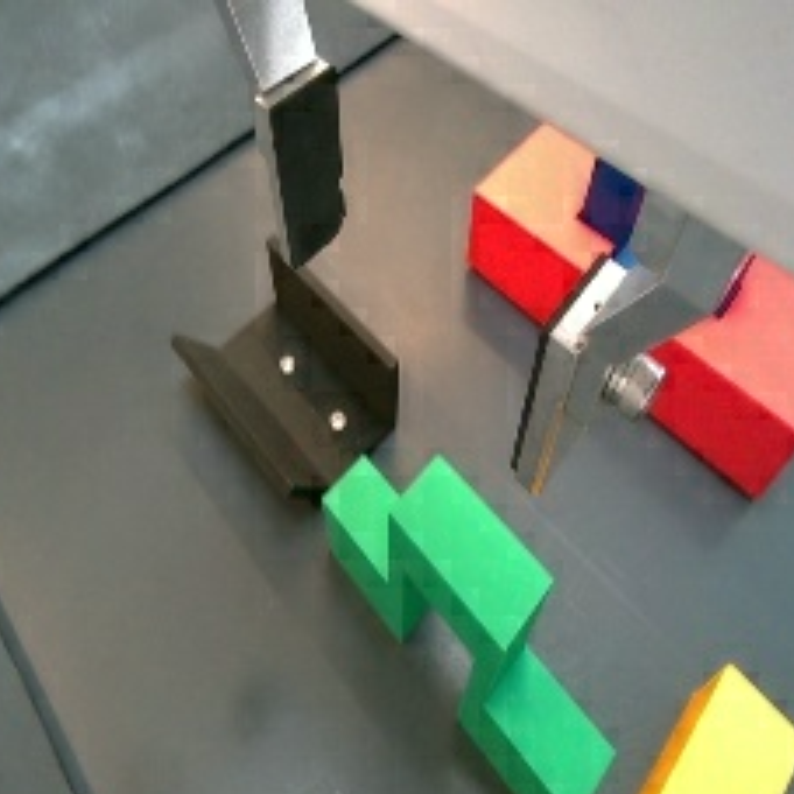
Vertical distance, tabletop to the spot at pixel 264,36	223 millimetres
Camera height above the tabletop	294 millimetres
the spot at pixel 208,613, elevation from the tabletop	0 millimetres
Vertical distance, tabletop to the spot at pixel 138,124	35 millimetres
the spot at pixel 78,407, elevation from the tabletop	0 millimetres
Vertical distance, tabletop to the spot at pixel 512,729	45 millimetres
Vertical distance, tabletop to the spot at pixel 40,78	72 millimetres
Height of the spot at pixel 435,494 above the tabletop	100 millimetres
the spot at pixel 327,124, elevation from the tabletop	205 millimetres
